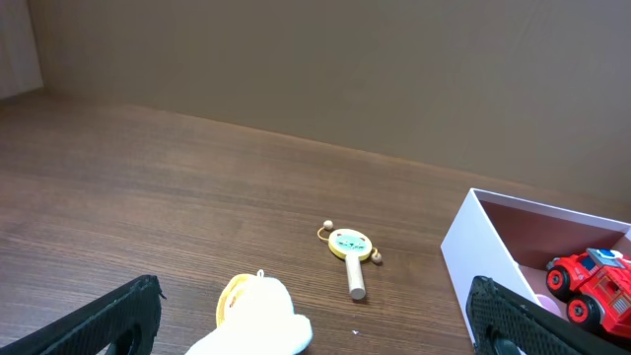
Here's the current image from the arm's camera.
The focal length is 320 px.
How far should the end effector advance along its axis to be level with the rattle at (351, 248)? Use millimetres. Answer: I'd say 216 mm.
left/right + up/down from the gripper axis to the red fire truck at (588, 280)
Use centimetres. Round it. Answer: You'd move 29 cm right and 17 cm down.
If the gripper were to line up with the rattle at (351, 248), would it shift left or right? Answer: Looks like right.
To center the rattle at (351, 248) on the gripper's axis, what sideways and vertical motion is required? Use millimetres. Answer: Go 40 mm right and 155 mm down.
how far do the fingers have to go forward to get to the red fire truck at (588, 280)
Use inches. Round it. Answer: 7 in in the pointing direction.
